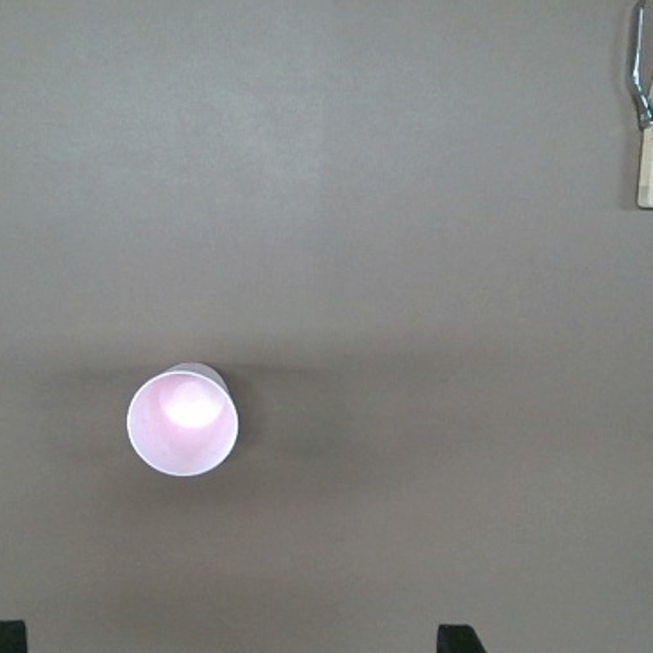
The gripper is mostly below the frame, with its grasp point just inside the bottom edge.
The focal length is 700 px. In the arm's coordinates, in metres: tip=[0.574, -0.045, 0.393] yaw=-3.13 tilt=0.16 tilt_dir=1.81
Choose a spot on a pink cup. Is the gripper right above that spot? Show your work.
Pink cup: pixel (183, 423)
Spot straight below the gripper: (247, 334)
Gap right in the picture: about -0.053 m
Gap up in the picture: about -0.069 m
Picture right, in the arm's axes = (cos(yaw), sin(yaw)) = (cos(-3.13), sin(-3.13)) = (-1.000, -0.012)
Picture up, in the arm's axes = (-sin(yaw), cos(yaw)) = (0.012, -1.000)
Move = gap right * picture right + gap up * picture up = -0.053 * (-1.000, -0.012) + (-0.069) * (0.012, -1.000) = (0.052, 0.070) m
Target = tip + move = (0.574, -0.045) + (0.052, 0.070) = (0.626, 0.025) m
Length of the move = sqrt(0.052^2 + 0.070^2) = 0.087 m
Lined up (within 0.02 m)? 0.087 >= 0.02, so no
